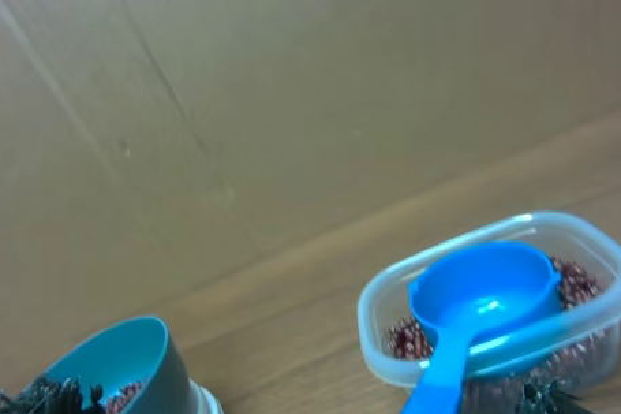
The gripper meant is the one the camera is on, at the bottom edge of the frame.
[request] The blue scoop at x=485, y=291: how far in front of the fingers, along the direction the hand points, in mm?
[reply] Still 198 mm.
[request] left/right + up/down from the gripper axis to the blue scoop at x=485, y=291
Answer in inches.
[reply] Shift 5.1 in right and 3.5 in down.
